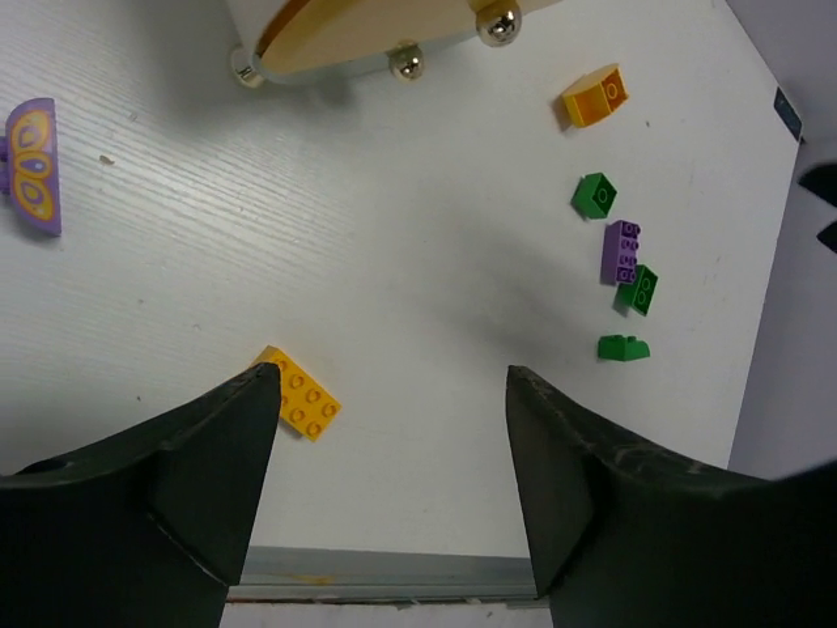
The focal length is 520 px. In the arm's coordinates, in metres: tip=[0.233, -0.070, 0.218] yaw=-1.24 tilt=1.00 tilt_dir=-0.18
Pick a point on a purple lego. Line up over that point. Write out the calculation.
Purple lego: at (620, 249)
Spot straight below the gripper: (199, 329)
Offset right in the picture ≈ 0.403 m
Offset up in the picture ≈ 0.066 m
Picture right, in the arm's axes = (cos(yaw), sin(yaw)) = (cos(-1.24), sin(-1.24)) = (0.325, -0.946)
Picture up, in the arm's axes = (-sin(yaw), cos(yaw)) = (0.946, 0.325)
Move = offset right × picture right + offset up × picture up = 0.403 × (0.325, -0.946) + 0.066 × (0.946, 0.325) = (0.193, -0.360) m
Target = tip + move = (0.233, -0.070) + (0.193, -0.360) = (0.426, -0.430) m
Length of the move = √(0.193² + (-0.360)²) = 0.408 m
Already lined up (within 0.02 m)? 0.408 ≥ 0.02, so no
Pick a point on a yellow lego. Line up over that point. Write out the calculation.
Yellow lego: at (597, 94)
Spot straight below the gripper: (199, 329)
Offset right in the picture ≈ 0.323 m
Offset up in the picture ≈ 0.196 m
Picture right, in the arm's axes = (cos(yaw), sin(yaw)) = (cos(-1.24), sin(-1.24)) = (0.325, -0.946)
Picture up, in the arm's axes = (-sin(yaw), cos(yaw)) = (0.946, 0.325)
Move = offset right × picture right + offset up × picture up = 0.323 × (0.325, -0.946) + 0.196 × (0.946, 0.325) = (0.290, -0.242) m
Target = tip + move = (0.233, -0.070) + (0.290, -0.242) = (0.523, -0.312) m
Length of the move = √(0.290² + (-0.242)²) = 0.378 m
Already lined up (within 0.02 m)? 0.378 ≥ 0.02, so no
